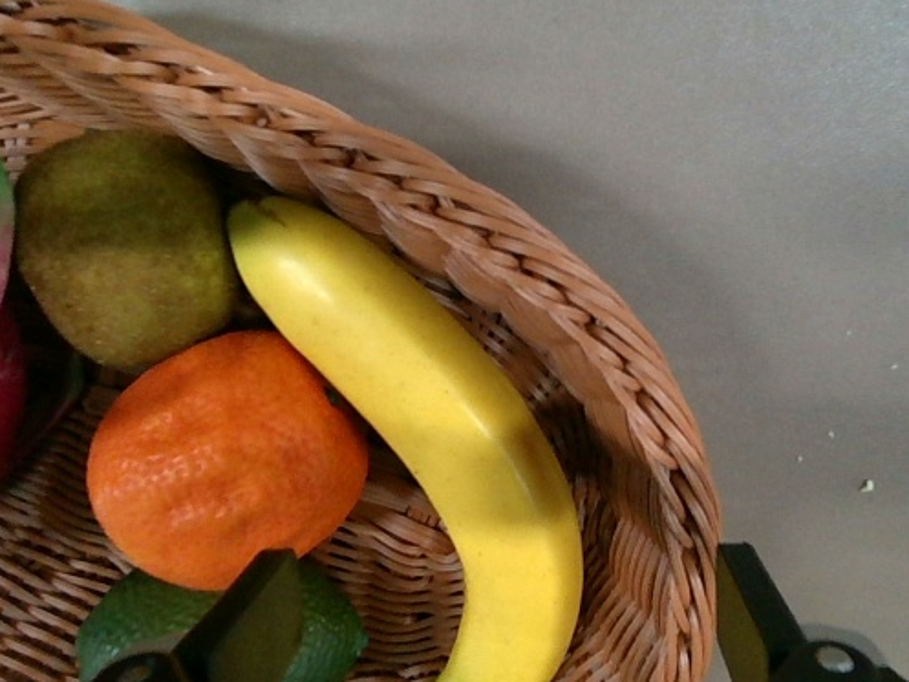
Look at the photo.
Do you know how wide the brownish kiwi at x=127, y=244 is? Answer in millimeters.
The brownish kiwi at x=127, y=244: about 55 millimeters.
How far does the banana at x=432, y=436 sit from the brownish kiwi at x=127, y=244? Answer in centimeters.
Close to 10 centimeters.
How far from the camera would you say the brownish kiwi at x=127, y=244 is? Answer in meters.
That's 0.19 meters.
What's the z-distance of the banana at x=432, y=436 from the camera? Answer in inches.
Close to 8 inches.
